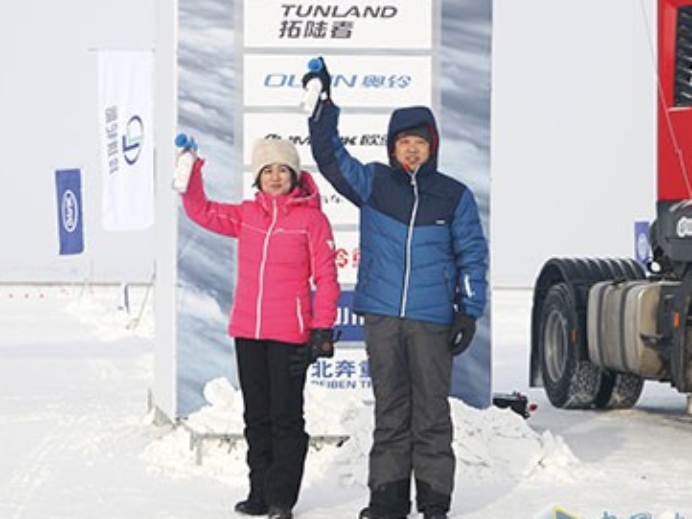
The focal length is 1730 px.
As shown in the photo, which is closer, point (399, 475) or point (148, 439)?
point (399, 475)

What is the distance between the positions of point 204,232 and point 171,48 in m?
1.17

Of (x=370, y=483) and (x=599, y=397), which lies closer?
(x=370, y=483)

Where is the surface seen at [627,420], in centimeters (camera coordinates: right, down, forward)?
(225, 129, 1394)

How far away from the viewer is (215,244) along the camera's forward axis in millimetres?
10605

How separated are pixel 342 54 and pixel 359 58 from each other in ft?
0.36

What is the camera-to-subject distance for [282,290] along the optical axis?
7891 millimetres

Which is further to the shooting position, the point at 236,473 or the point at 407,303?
the point at 236,473

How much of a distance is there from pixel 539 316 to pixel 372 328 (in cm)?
775

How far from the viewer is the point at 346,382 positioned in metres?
10.6

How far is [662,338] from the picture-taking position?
13.0m

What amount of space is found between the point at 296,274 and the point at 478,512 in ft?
4.84

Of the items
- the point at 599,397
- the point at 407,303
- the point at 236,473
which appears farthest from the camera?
the point at 599,397

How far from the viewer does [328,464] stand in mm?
9566

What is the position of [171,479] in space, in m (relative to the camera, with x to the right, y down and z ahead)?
(-0.94, 1.19, 9.27)

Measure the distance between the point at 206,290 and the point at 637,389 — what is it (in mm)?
5354

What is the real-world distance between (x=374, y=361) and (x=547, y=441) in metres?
2.29

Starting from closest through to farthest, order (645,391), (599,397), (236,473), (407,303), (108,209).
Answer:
(407,303) → (236,473) → (599,397) → (645,391) → (108,209)

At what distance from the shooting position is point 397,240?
7.84 m

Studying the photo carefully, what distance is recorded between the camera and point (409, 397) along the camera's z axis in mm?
8012

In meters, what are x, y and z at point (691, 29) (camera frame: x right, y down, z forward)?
(2.45, -1.64, 12.44)

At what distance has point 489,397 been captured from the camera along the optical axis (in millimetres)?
10813

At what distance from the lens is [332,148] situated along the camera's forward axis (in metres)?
7.76
